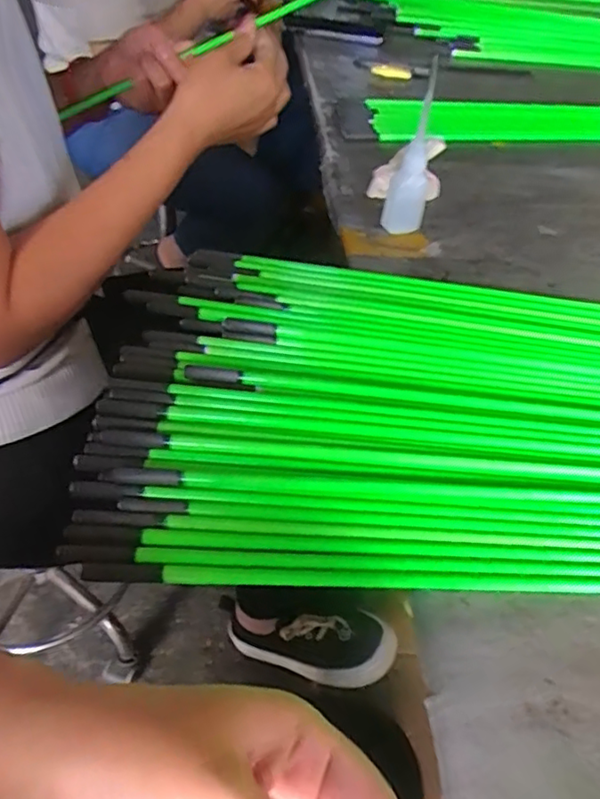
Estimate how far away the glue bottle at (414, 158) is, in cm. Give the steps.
Edges: (433, 57), (398, 234)
True span ≈ 16.1 cm
Span in the image = √((433 − 398)² + (234 − 57)²) = 180 px
Focal length ≈ 610 px
Distance = focal length × true span ÷ span in the image = 610 × 16.1 ÷ 180 = 54.6 cm
